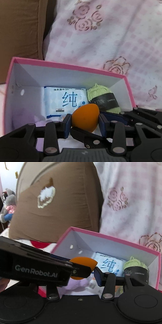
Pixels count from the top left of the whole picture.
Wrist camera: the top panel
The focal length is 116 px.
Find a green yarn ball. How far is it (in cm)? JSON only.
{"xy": [103, 99], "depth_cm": 28.6}
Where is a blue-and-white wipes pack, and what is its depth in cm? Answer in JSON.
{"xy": [66, 101], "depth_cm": 28.6}
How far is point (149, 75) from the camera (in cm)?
35.5
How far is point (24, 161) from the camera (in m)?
0.05
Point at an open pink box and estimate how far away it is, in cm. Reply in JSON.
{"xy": [67, 65], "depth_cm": 22.9}
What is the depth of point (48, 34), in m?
0.26
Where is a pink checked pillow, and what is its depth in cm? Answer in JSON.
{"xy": [114, 33], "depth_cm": 23.9}
